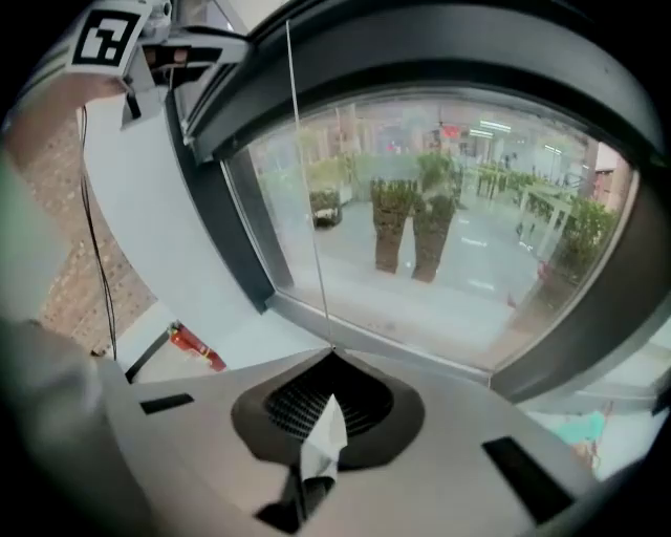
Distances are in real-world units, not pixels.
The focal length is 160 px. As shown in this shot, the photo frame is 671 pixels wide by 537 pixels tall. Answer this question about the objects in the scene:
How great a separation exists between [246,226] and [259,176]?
19.5cm

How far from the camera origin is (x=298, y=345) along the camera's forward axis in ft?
1.81

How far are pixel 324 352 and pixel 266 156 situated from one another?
0.44 m

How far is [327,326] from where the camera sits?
554 millimetres

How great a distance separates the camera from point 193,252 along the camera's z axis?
1.351 feet

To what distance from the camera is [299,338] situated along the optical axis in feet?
1.89

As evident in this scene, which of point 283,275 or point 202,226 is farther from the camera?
point 283,275

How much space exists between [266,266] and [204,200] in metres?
0.34

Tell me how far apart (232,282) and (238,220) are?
0.776 ft

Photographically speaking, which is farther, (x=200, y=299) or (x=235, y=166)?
(x=200, y=299)

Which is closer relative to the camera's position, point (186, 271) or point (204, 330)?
point (186, 271)

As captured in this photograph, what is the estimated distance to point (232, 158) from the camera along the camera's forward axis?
37.0cm

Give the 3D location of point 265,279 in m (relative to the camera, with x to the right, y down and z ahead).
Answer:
(-0.295, 0.043, 0.650)

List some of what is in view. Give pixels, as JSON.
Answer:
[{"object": "cord", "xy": [307, 209]}]

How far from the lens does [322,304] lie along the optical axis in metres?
0.57

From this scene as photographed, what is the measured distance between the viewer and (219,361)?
0.82 m

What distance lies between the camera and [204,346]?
0.73 meters

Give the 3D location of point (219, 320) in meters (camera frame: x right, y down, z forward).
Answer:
(-0.456, 0.202, 0.535)
